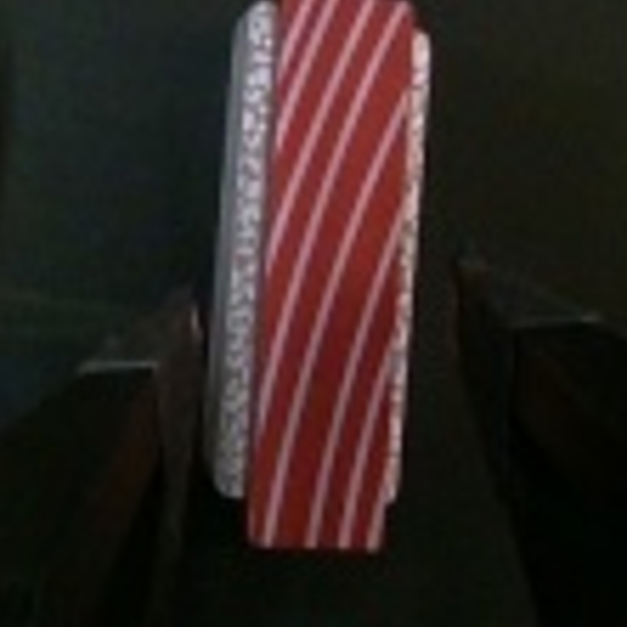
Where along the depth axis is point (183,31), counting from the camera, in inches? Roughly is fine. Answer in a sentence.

The z-distance from the camera to point (183,31) is 7 inches.

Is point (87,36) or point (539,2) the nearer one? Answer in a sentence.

From the camera's viewpoint, the closer of point (87,36) and point (539,2) is point (87,36).

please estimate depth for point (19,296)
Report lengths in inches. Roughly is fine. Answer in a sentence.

Point (19,296) has a depth from the camera of 7 inches.

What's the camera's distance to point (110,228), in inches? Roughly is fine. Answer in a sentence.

From where the picture was taken, point (110,228) is about 7 inches away.

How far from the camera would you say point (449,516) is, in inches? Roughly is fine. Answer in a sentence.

Relative to the camera, point (449,516) sits at a depth of 8 inches.

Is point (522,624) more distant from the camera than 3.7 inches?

Yes

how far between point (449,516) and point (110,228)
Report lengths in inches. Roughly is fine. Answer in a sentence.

Point (449,516) and point (110,228) are 4 inches apart.

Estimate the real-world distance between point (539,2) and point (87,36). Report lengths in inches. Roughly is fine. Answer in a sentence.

Taking depth into account, point (539,2) and point (87,36) are 4 inches apart.

